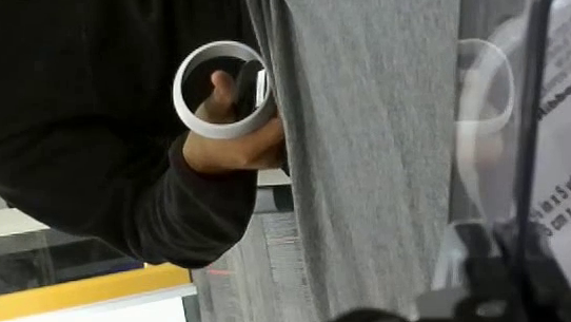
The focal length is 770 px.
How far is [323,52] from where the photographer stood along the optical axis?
0.547m

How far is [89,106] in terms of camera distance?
1079 mm

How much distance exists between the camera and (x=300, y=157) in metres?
0.610

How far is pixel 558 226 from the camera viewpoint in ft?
0.618

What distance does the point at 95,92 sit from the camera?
1.083 meters

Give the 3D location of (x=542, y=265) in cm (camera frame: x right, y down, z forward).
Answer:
(4.9, 2.0, 14.3)

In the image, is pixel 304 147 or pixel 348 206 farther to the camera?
pixel 304 147

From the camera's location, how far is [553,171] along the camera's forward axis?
7.28 inches

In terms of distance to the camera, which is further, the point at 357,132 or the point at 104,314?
the point at 104,314

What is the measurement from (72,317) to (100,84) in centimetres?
364.9

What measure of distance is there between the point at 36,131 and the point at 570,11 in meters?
0.974

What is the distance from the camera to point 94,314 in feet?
14.858

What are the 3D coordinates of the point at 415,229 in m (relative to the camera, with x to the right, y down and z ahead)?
(0.079, 0.041, 0.460)

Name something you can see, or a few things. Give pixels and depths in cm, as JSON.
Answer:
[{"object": "person", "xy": [56, 52], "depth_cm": 107.0}]

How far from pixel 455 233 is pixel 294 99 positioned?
17.70 inches

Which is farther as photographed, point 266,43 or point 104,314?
point 104,314

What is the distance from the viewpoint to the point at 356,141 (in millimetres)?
518

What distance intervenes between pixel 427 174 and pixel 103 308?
14.269 feet
